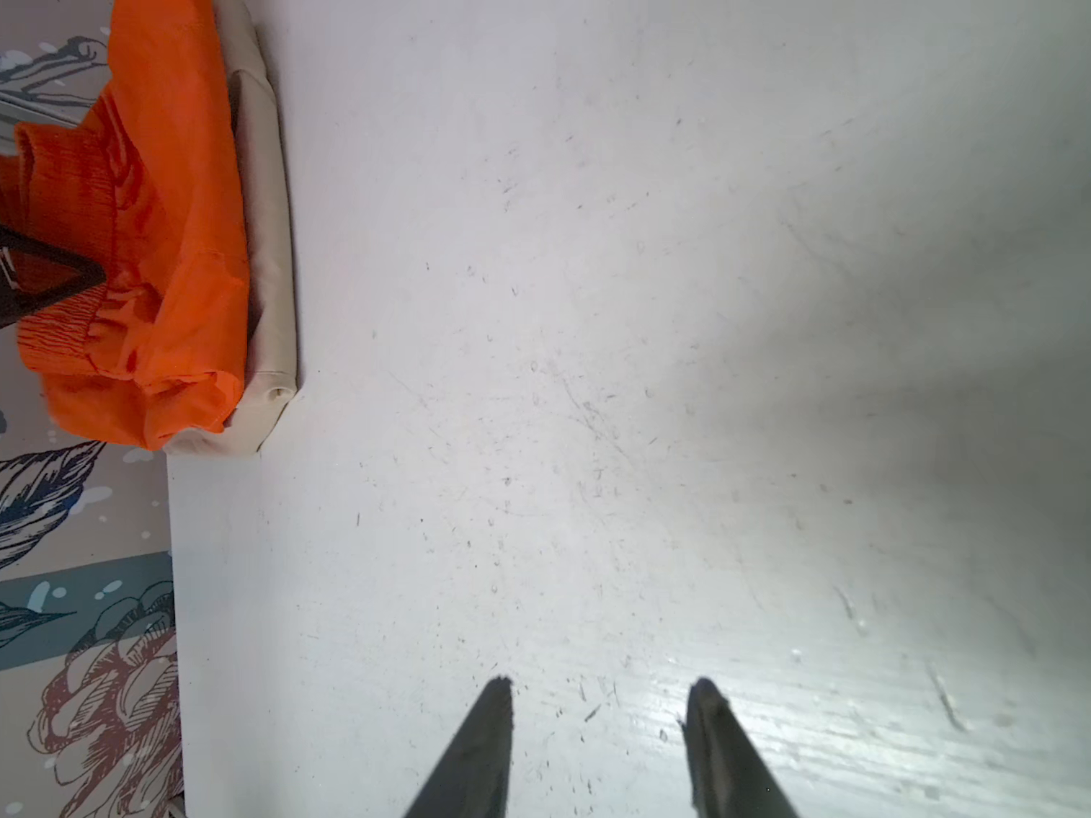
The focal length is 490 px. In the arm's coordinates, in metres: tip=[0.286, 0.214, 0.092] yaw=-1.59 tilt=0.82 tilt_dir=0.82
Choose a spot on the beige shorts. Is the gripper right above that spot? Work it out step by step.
Beige shorts: pixel (270, 264)
Where the gripper would land: (743, 602)
Gap right in the picture ≈ -0.321 m
Gap up in the picture ≈ 0.165 m
Picture right, in the arm's axes = (cos(yaw), sin(yaw)) = (cos(-1.59), sin(-1.59)) = (-0.019, -1.000)
Picture up, in the arm's axes = (-sin(yaw), cos(yaw)) = (1.000, -0.019)
Move = gap right × picture right + gap up × picture up = -0.321 × (-0.019, -1.000) + 0.165 × (1.000, -0.019) = (0.171, 0.318) m
Target = tip + move = (0.286, 0.214) + (0.171, 0.318) = (0.457, 0.532) m
Distance to move = √(0.171² + 0.318²) = 0.361 m
Lined up (within 0.02 m)? 0.361 ≥ 0.02, so no
